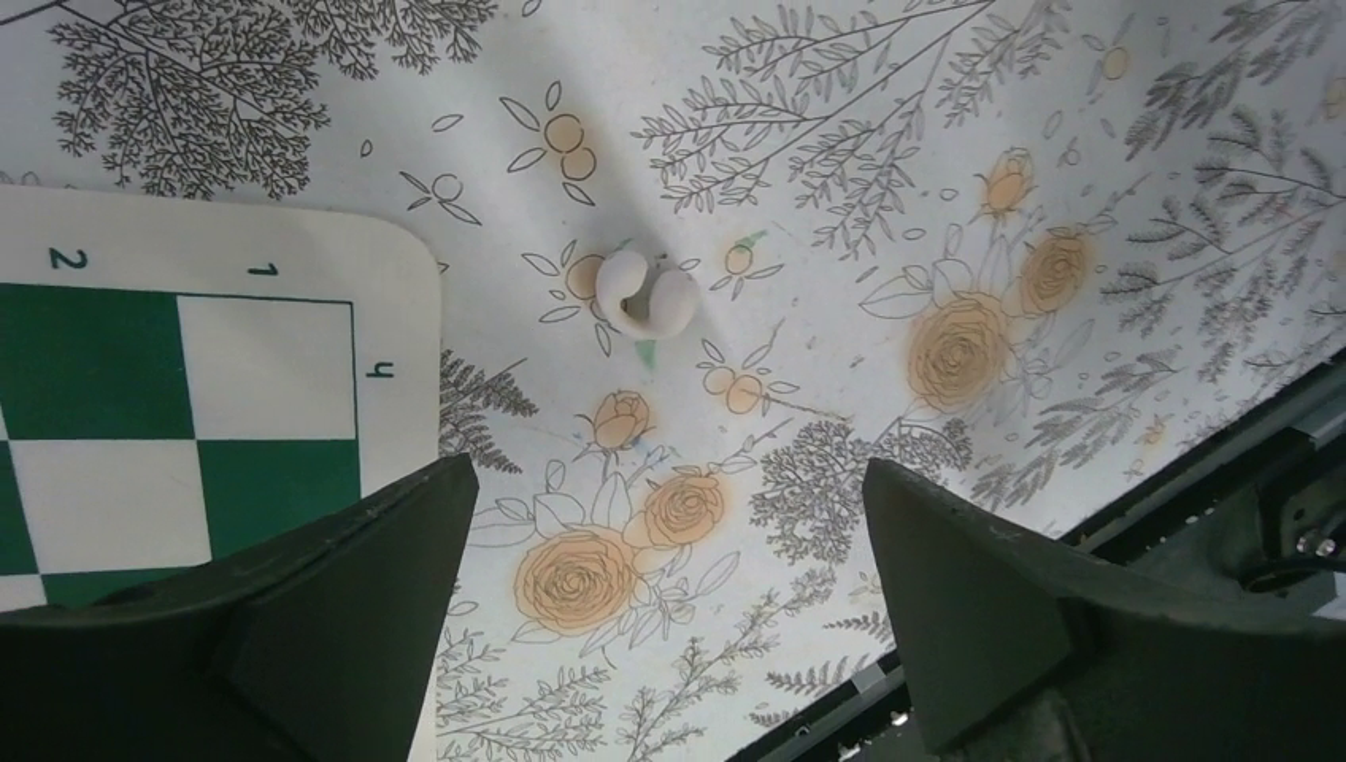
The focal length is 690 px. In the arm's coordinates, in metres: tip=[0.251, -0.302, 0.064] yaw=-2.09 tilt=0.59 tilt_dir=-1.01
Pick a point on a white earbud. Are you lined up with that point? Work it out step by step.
White earbud: at (624, 269)
Going straight down, the gripper lands at: (611, 389)
Gap right in the picture ≈ 0.002 m
Gap up in the picture ≈ 0.037 m
Picture right, in the arm's axes = (cos(yaw), sin(yaw)) = (cos(-2.09), sin(-2.09)) = (-0.496, -0.868)
Picture up, in the arm's axes = (-sin(yaw), cos(yaw)) = (0.868, -0.496)
Move = gap right × picture right + gap up × picture up = 0.002 × (-0.496, -0.868) + 0.037 × (0.868, -0.496) = (0.031, -0.020) m
New position = tip + move = (0.251, -0.302) + (0.031, -0.020) = (0.282, -0.322) m
Distance to move = √(0.031² + (-0.020)²) = 0.037 m
Lined up (within 0.02 m)? 0.037 ≥ 0.02, so no
